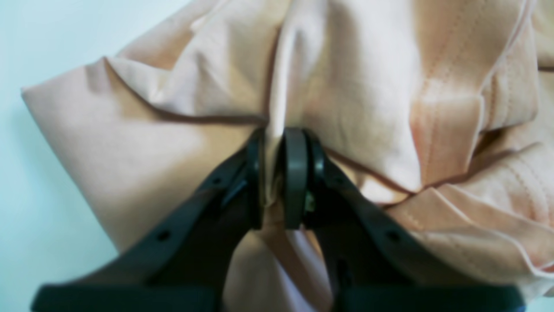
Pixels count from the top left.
Q1. pixel (291,50) vs pixel (21,281), which is further away
Tell me briefly.
A1. Farther: pixel (21,281)

Q2. Find the real distance, not the image one, between the T-shirt at (346,86) and pixel (239,63). Tell me briefly.
A2. 5 cm or so.

Q3. From the camera, how far is pixel (239,63)? Tell me briefly.
A3. Around 11 cm.

Q4. Pixel (199,137) or pixel (356,95): which one is farther away from the camera? Tell me briefly.
A4. Pixel (199,137) lies farther out.

